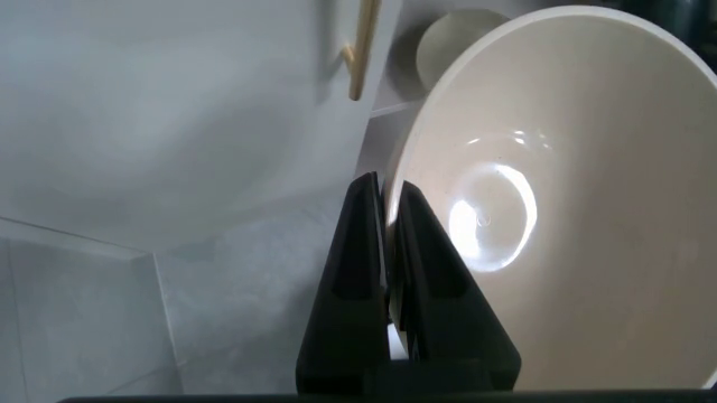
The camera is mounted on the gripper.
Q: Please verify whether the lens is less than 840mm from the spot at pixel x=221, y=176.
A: yep
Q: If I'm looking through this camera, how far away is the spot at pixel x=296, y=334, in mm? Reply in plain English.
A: Relative to the camera, the spot at pixel x=296, y=334 sits at a depth of 806mm.
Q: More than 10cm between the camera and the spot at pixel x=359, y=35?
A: yep
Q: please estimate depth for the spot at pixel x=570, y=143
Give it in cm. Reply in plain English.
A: From the lens, the spot at pixel x=570, y=143 is about 16.9cm away.
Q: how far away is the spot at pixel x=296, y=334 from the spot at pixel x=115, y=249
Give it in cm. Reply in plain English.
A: The distance of the spot at pixel x=115, y=249 from the spot at pixel x=296, y=334 is about 40.3cm.
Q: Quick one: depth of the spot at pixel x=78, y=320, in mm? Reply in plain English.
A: The depth of the spot at pixel x=78, y=320 is 468mm.
